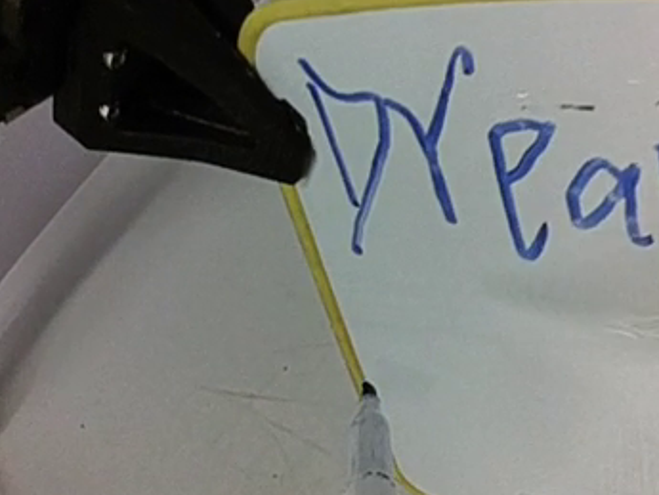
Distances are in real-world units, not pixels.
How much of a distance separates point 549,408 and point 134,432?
0.297 m

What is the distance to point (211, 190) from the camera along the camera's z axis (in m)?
0.504

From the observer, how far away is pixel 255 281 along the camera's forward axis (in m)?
0.424

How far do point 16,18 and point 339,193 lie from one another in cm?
10.4

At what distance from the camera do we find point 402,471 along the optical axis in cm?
26.6

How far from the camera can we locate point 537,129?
13.7 centimetres

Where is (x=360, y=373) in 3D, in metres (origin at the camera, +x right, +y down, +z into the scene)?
(0.011, 0.046, 0.239)

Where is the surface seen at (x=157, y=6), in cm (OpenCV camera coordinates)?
(-4.8, -6.6, 17.0)

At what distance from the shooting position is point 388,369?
0.227 metres

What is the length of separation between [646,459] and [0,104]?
22.1cm

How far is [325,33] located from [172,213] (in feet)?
1.247

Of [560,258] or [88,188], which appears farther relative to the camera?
[88,188]

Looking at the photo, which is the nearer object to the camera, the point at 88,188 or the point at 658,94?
the point at 658,94

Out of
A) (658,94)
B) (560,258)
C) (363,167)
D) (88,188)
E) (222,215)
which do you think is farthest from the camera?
(88,188)

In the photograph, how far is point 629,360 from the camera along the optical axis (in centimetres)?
15.9

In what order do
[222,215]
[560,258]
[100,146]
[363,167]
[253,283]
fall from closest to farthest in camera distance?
1. [560,258]
2. [363,167]
3. [100,146]
4. [253,283]
5. [222,215]

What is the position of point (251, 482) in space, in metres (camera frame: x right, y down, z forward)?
(-0.044, 0.127, 0.341)

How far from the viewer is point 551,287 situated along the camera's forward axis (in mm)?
161

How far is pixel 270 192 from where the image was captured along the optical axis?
18.38 inches

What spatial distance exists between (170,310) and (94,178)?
0.230 metres

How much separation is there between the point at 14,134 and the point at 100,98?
46.0cm

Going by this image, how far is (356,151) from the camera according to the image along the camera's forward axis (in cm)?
17.5

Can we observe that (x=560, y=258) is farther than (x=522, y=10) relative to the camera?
Yes
